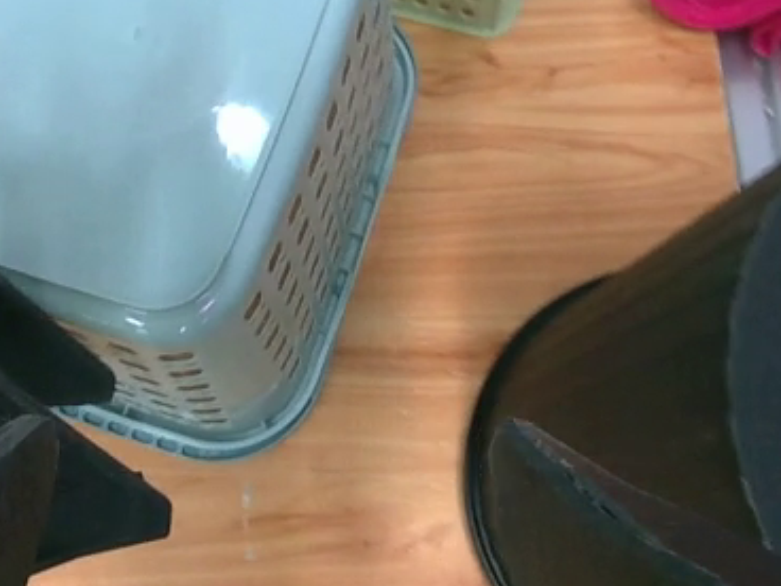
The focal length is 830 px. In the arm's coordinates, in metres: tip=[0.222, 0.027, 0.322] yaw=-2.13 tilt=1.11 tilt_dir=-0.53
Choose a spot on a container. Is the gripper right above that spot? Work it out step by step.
Container: pixel (168, 109)
Spot straight below the gripper: (319, 507)
Gap right in the picture ~ -0.054 m
Gap up in the picture ~ 0.145 m
Picture right, in the arm's axes = (cos(yaw), sin(yaw)) = (cos(-2.13), sin(-2.13)) = (-0.531, -0.848)
Picture up, in the arm's axes = (-sin(yaw), cos(yaw)) = (0.848, -0.531)
Move = gap right * picture right + gap up * picture up = -0.054 * (-0.531, -0.848) + 0.145 * (0.848, -0.531) = (0.152, -0.031) m
Goal = tip + move = (0.222, 0.027) + (0.152, -0.031) = (0.374, -0.004) m
Length of the move = sqrt(0.152**2 + (-0.031)**2) = 0.155 m
Lined up (within 0.02 m)? 0.155 >= 0.02, so no
